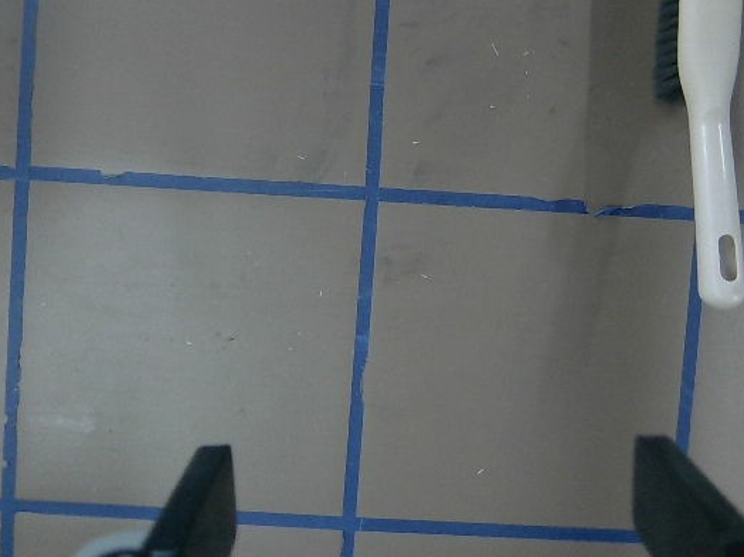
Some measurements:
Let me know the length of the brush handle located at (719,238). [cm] 12.5 centimeters
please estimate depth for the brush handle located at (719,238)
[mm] 394 millimeters
